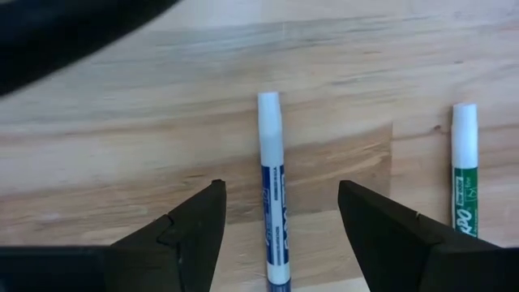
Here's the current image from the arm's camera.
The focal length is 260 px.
Question: In a horizontally flipped copy of this photo, which side would the green marker at (465, 182) be on compared with the blue marker at (273, 235), left or right?
Answer: Left

Question: As the camera sees it, on which side, right or left, is the blue marker at (273, 235) free to be touched without a sideways swipe also catching the green marker at (465, 182)?
Answer: Left

